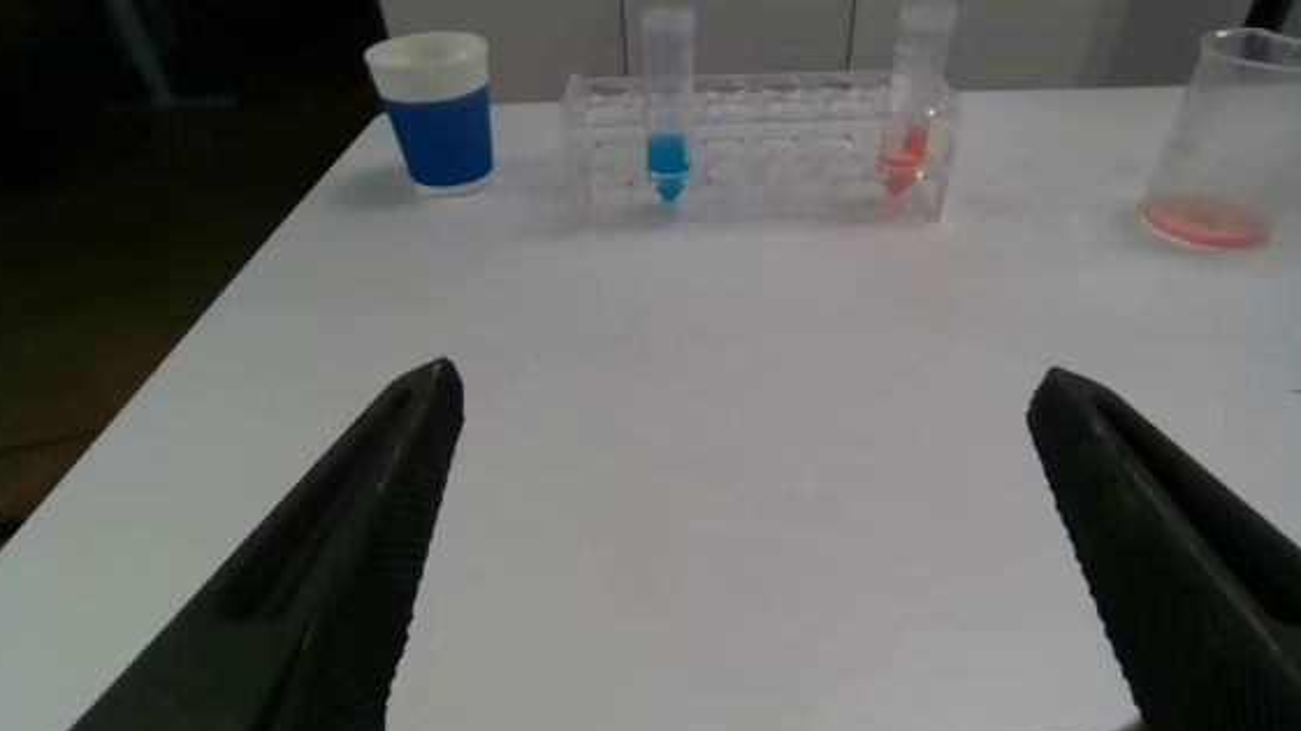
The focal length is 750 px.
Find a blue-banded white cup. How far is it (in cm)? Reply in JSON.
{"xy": [427, 66], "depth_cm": 46.1}
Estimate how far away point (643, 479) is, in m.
0.314
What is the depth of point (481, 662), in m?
0.251
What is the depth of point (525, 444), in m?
0.332
